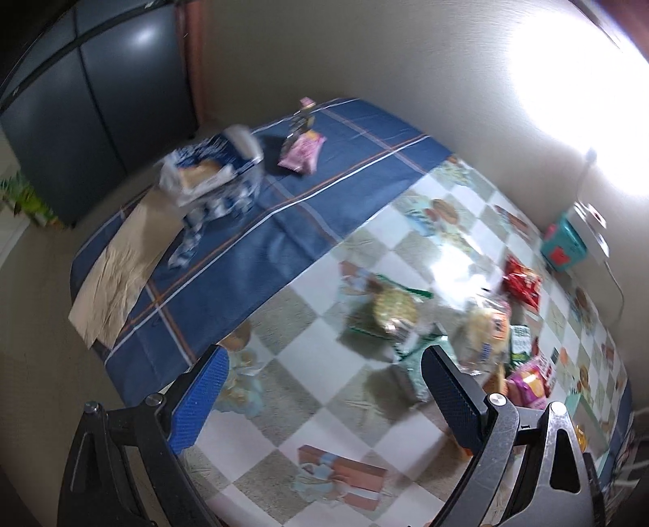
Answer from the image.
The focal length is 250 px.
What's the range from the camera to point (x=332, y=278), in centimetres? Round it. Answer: 27 centimetres.
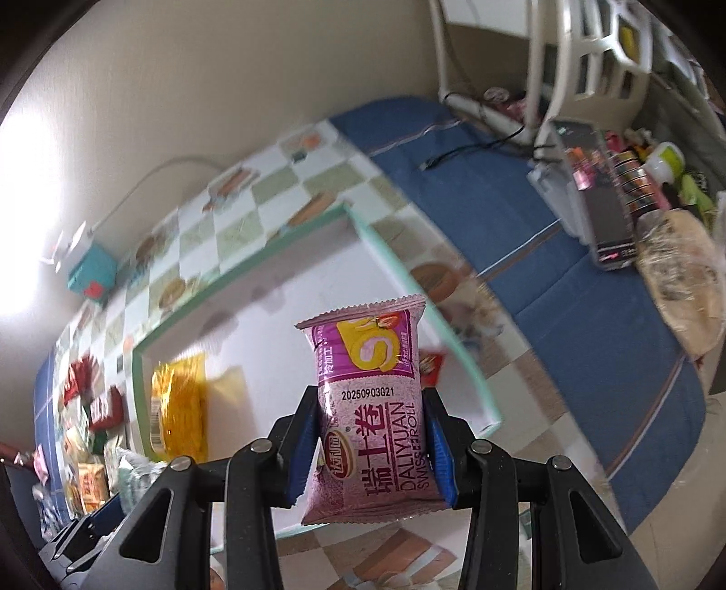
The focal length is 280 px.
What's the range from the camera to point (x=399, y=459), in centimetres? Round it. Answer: 9 centimetres.
